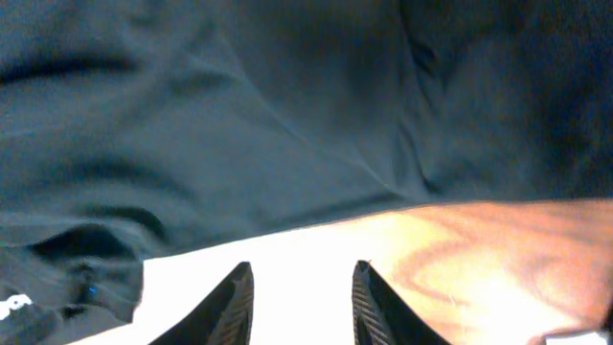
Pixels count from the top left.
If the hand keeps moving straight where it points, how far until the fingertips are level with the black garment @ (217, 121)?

10.4 centimetres

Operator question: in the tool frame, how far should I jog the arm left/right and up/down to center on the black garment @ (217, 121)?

5.0 centimetres left, then 2.3 centimetres up

